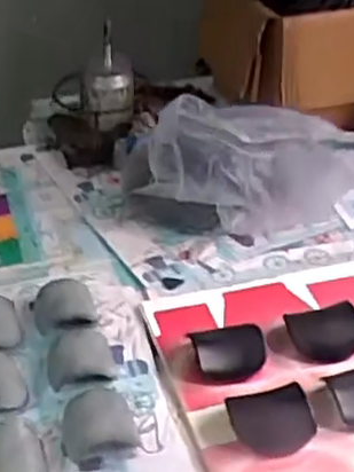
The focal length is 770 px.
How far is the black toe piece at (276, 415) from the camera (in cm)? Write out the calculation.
Endpoints: (232, 430), (311, 410)
Real span ≈ 9.5 cm
Apparent span = sqrt((311 - 232)^2 + (430 - 410)^2) = 81 px
Distance = focal length * real span / apparent span = 770 * 9.5 / 81 = 90.3 cm
